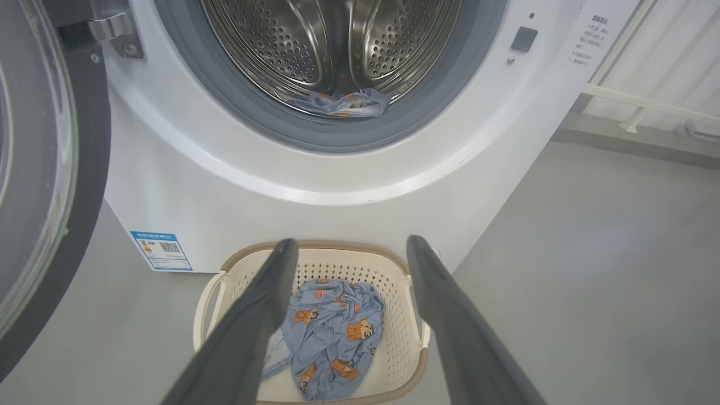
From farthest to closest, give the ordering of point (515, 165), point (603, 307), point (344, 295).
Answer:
point (603, 307) > point (344, 295) > point (515, 165)

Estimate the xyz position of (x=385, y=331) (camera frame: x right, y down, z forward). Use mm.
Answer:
(47, 228, 474)

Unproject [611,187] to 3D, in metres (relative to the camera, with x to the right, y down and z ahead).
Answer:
(0.927, -0.037, 0.993)

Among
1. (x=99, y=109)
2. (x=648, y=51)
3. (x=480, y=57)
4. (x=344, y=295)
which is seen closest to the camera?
(x=99, y=109)

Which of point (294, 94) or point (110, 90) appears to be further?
point (294, 94)

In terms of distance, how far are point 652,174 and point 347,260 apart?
143.9cm

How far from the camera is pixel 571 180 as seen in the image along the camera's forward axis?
98.1 centimetres

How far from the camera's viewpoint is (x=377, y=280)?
1.603 ft

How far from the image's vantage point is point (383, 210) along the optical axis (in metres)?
0.419

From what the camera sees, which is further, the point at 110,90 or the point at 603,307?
the point at 603,307

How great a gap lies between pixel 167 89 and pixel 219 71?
0.186ft

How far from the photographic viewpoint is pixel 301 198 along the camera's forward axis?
0.395 meters

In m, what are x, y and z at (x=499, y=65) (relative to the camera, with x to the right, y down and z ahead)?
(0.153, -0.142, 0.297)

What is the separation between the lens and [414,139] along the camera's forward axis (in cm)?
35.8

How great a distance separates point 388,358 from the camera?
43.5 cm

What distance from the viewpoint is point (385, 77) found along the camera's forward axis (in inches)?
13.27

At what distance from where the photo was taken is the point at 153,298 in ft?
1.551

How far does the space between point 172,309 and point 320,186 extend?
339 mm

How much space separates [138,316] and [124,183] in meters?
0.245

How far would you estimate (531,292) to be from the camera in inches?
23.69

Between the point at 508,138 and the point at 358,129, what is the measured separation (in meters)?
0.187

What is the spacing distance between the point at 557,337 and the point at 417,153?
0.483 m

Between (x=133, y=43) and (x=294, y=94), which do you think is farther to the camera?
(x=294, y=94)
